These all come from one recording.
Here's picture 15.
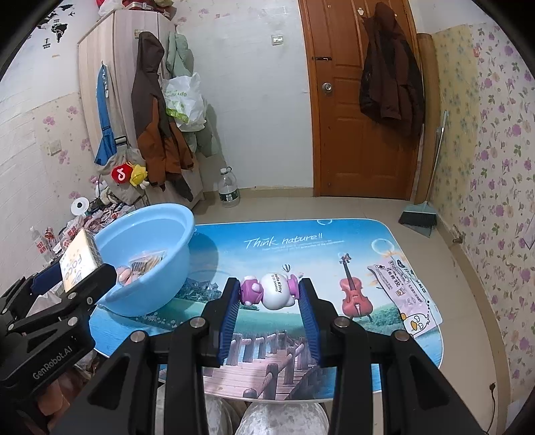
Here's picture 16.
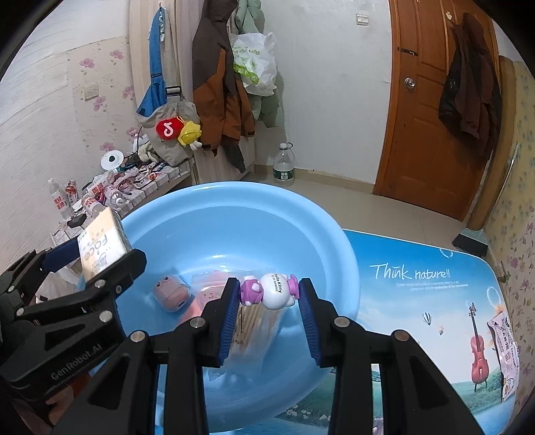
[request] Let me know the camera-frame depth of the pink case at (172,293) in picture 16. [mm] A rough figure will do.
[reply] 204 millimeters.
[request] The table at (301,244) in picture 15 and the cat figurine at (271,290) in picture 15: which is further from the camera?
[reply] The table.
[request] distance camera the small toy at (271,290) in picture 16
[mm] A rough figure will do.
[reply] 111 millimeters.
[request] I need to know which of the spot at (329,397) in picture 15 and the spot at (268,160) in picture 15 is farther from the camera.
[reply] The spot at (268,160) in picture 15.
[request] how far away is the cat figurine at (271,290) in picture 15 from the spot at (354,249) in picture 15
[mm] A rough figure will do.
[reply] 294 millimeters.
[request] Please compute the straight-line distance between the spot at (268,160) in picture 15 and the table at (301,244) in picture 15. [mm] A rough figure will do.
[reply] 1352 millimeters.
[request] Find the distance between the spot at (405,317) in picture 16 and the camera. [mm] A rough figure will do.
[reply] 193 millimeters.
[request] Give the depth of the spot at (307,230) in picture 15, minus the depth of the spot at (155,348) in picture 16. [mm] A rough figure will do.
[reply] 365 millimeters.
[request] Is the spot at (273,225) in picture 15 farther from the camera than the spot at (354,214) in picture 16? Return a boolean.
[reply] False
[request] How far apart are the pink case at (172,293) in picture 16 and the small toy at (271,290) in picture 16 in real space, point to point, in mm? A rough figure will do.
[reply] 148 millimeters.
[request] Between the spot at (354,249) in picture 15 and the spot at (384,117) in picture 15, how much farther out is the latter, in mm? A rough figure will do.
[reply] 777 millimeters.
